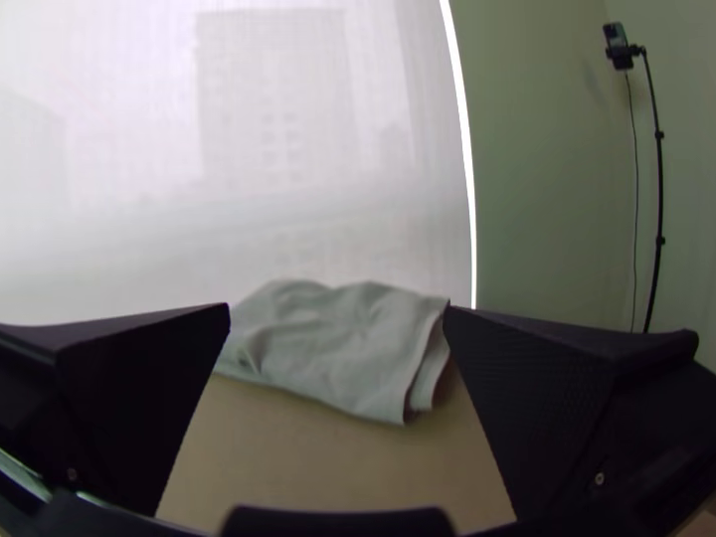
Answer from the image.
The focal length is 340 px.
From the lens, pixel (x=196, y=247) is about 53.3 centimeters away.
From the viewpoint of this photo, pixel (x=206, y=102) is 48.6 centimeters away.
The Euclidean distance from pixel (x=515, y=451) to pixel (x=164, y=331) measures 8.9 centimeters.
